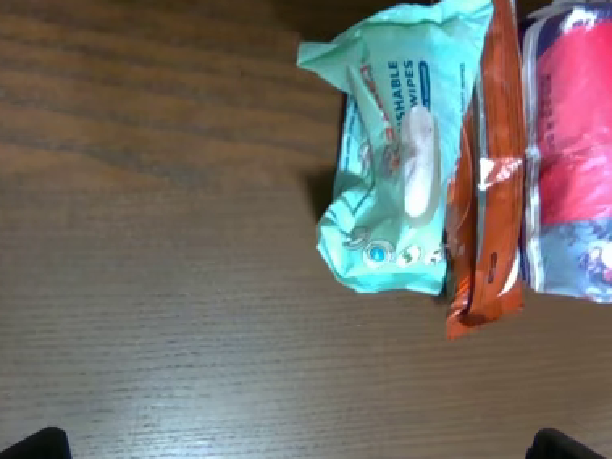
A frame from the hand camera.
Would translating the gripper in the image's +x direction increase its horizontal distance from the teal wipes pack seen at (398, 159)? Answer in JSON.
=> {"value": false}
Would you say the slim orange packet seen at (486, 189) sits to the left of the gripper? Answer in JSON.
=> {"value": false}
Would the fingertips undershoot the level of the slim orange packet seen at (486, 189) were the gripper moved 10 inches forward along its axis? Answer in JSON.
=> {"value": false}
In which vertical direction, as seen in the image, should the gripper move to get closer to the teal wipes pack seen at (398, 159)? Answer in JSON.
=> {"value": "up"}
